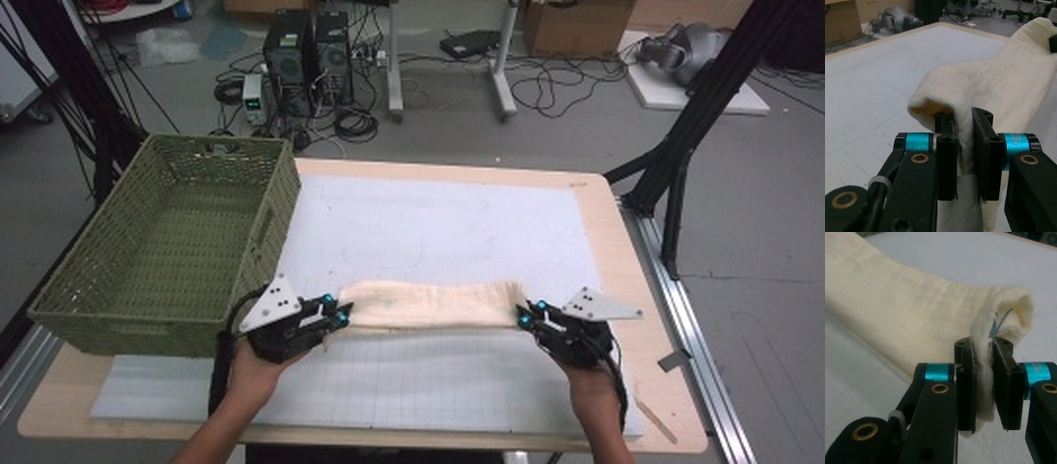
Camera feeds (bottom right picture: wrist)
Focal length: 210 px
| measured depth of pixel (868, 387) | 7.2 inches |
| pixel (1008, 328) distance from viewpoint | 5.2 inches |
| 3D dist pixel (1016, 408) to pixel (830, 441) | 5.5 inches |
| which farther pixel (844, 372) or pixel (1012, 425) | Pixel (844, 372) |
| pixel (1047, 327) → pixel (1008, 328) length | 4.7 inches |
